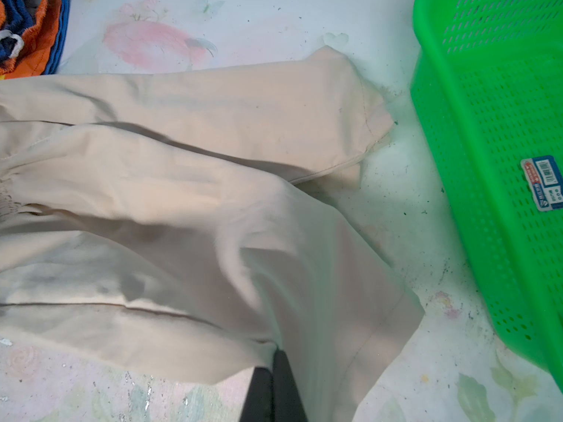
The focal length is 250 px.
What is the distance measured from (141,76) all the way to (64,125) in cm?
10.1

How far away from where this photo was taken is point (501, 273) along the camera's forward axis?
0.691ft

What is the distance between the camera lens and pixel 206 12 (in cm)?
37.3

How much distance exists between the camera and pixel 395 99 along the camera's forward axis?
0.321 metres

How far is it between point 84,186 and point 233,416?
0.275 metres

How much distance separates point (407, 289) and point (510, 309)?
0.074 metres

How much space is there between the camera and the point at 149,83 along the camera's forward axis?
287mm

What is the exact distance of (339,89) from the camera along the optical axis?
0.880 ft

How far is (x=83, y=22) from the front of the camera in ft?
1.249

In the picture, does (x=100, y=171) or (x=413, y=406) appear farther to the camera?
(x=100, y=171)

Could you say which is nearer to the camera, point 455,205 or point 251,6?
point 455,205

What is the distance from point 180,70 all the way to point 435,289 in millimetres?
404

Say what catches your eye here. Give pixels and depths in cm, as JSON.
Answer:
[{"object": "green perforated plastic basket", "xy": [524, 103], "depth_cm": 30.9}, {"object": "barcode sticker", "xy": [546, 183], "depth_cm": 28.4}]

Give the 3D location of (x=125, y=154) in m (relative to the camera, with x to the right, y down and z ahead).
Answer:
(-0.165, -0.056, 0.256)

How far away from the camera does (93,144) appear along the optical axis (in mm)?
259

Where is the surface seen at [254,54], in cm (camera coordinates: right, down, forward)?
(-3.8, -20.2, 34.9)

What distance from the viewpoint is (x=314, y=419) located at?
143mm

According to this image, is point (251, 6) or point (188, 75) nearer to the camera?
point (188, 75)
